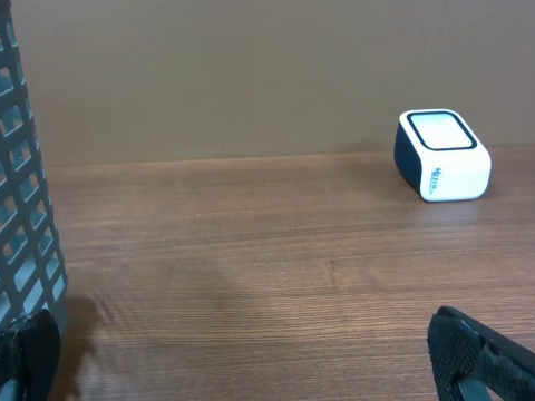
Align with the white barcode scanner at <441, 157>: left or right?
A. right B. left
A. right
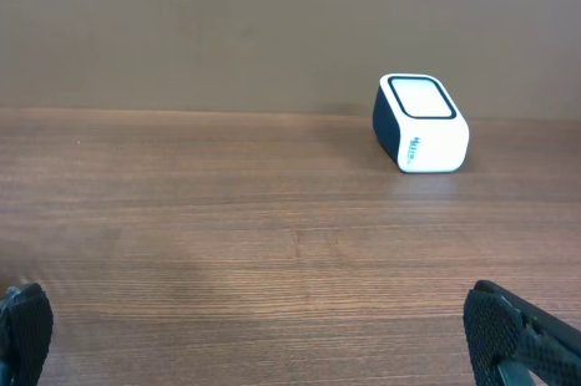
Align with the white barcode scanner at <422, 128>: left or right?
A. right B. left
A. right
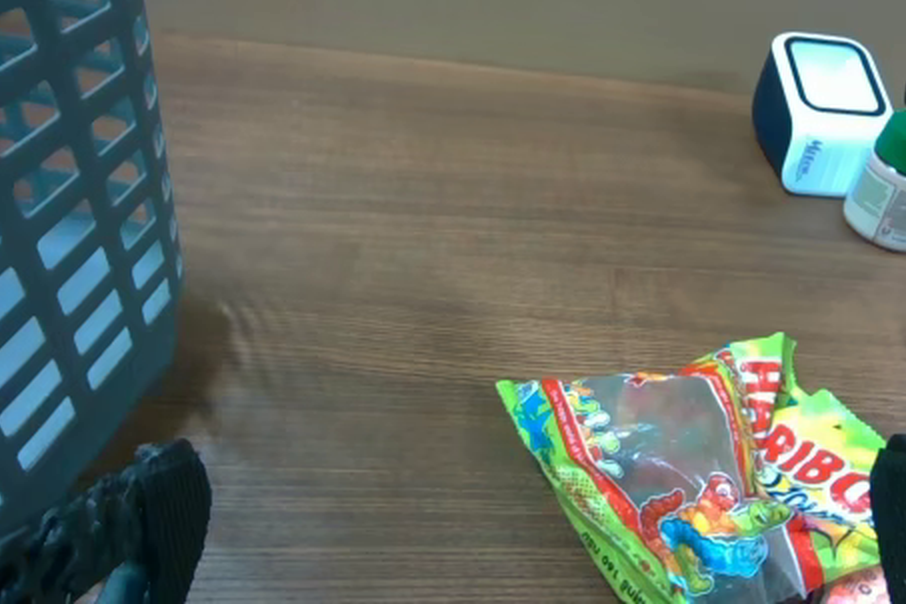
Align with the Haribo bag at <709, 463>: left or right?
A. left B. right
B. right
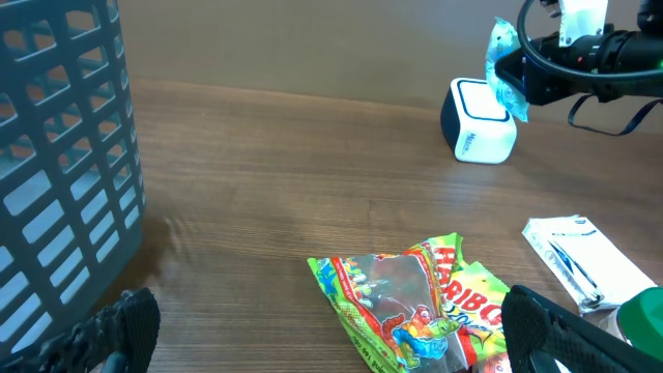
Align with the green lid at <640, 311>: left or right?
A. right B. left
A. right
